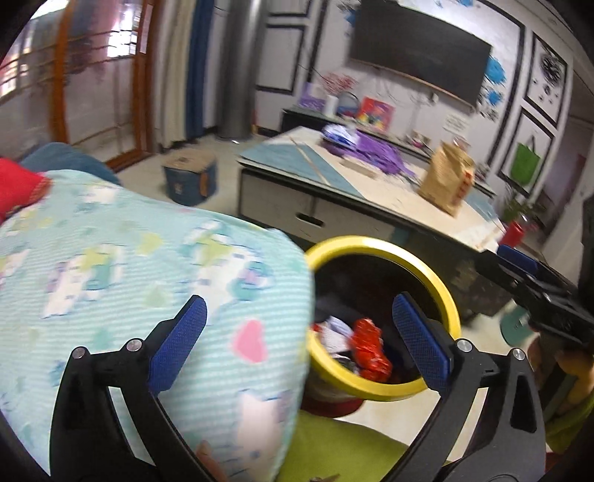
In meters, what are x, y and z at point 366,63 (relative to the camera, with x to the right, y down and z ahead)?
(0.620, -1.539, 1.534)

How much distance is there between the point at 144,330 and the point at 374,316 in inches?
17.26

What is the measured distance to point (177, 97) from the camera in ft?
4.794

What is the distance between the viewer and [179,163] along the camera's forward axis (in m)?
1.115

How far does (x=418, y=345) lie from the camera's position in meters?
0.080

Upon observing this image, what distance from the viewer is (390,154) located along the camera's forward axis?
1010 millimetres

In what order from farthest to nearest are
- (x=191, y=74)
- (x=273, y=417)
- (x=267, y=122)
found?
(x=267, y=122) > (x=191, y=74) > (x=273, y=417)

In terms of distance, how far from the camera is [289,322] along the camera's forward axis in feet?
0.618

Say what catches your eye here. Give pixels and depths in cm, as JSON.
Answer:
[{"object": "patterned blanket", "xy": [149, 267], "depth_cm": 20.1}]

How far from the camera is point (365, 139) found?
1.038 m

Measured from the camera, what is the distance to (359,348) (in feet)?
1.306

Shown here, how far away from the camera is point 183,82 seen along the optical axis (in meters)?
1.408

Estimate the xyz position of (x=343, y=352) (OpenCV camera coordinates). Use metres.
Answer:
(0.094, 0.235, 0.416)

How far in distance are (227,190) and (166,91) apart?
1105mm

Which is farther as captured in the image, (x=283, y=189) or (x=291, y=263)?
(x=283, y=189)

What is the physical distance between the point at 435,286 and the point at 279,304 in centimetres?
29.1

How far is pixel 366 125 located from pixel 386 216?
4.850 feet

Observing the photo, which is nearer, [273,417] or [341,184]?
[273,417]
